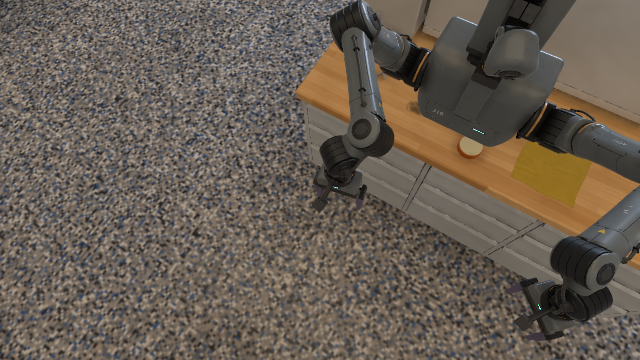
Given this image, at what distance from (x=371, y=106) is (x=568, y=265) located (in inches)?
17.57

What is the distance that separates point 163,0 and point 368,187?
2.565 metres

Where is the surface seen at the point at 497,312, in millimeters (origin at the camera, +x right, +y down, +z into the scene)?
(1086, 811, 2384)

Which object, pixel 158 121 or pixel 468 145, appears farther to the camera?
pixel 158 121

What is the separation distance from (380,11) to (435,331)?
1.852 m

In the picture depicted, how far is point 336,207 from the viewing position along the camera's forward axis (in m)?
2.675

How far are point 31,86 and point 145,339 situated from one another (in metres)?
2.273

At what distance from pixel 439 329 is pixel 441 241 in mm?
546

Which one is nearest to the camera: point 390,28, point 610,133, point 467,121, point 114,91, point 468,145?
point 610,133

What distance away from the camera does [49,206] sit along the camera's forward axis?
2.735 m

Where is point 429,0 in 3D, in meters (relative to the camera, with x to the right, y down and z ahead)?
(0.529, -0.867, 1.881)

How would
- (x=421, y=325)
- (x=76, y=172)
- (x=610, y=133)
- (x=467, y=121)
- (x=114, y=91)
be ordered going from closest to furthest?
(x=610, y=133) → (x=467, y=121) → (x=421, y=325) → (x=76, y=172) → (x=114, y=91)

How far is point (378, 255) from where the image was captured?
253.9 centimetres

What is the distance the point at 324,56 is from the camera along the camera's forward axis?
6.555ft

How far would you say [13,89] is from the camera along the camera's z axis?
3.137m

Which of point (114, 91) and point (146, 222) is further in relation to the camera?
point (114, 91)

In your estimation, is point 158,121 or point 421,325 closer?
point 421,325

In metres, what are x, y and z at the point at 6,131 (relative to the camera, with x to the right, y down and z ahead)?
(-2.402, -0.372, 2.985)

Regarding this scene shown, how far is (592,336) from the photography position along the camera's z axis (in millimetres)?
2318

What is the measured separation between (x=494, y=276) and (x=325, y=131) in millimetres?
1422

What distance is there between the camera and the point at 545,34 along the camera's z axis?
82.9cm

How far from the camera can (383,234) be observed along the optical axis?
2.592 metres

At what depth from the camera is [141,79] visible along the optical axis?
3141 mm
